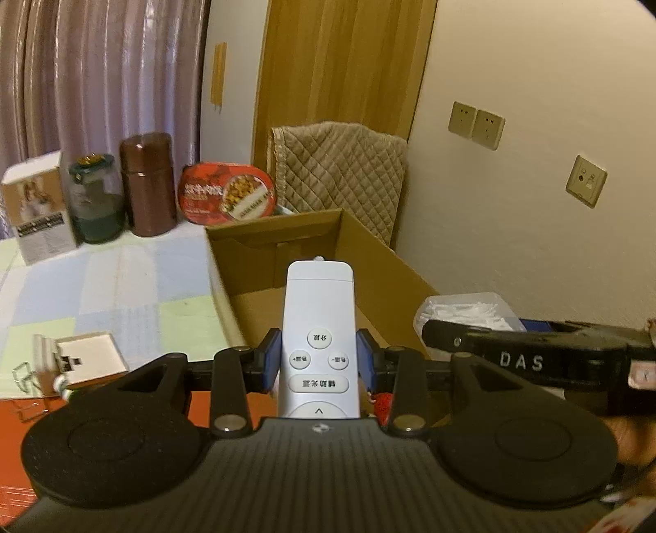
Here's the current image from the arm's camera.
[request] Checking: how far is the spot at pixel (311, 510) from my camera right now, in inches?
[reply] 1.5in
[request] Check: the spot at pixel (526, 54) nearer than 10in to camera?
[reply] no
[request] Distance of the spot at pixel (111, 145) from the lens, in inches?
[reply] 42.5in
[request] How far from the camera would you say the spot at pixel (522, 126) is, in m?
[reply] 0.570m
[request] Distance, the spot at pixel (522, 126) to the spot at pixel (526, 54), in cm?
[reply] 19.3cm
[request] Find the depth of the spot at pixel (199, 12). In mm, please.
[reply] 921mm
